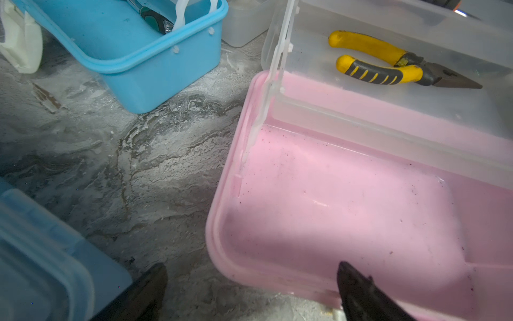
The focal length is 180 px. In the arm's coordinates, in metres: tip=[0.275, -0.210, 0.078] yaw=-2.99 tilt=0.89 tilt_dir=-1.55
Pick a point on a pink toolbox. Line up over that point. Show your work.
Pink toolbox: at (367, 175)
Spot straight below the gripper: (240, 246)
Gap right in the image ≈ 0.137 m
Gap up in the image ≈ 0.064 m
Image right, in the arm's axes = (cos(yaw), sin(yaw)) = (cos(-2.99), sin(-2.99)) = (-0.989, -0.151)
Image up, in the arm's axes = (-sin(yaw), cos(yaw)) = (0.151, -0.989)
Move = gap right · image right + gap up · image up = 0.137 · (-0.989, -0.151) + 0.064 · (0.151, -0.989) = (-0.126, -0.084) m
Goal = tip + move = (0.275, -0.210) + (-0.126, -0.084) = (0.149, -0.294) m
Length of the move = √((-0.126)² + (-0.084)²) = 0.151 m
Lined up already (within 0.02 m)? 0.151 ≥ 0.02, so no
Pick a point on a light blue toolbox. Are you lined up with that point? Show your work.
Light blue toolbox: at (147, 65)
Spot straight below the gripper: (240, 246)
Gap right in the image ≈ -0.097 m
Gap up in the image ≈ 0.148 m
Image right, in the arm's axes = (cos(yaw), sin(yaw)) = (cos(-2.99), sin(-2.99)) = (-0.989, -0.151)
Image up, in the arm's axes = (-sin(yaw), cos(yaw)) = (0.151, -0.989)
Move = gap right · image right + gap up · image up = -0.097 · (-0.989, -0.151) + 0.148 · (0.151, -0.989) = (0.118, -0.132) m
Goal = tip + move = (0.275, -0.210) + (0.118, -0.132) = (0.393, -0.342) m
Length of the move = √(0.118² + (-0.132)²) = 0.177 m
Lined up (within 0.02 m)? 0.177 ≥ 0.02, so no
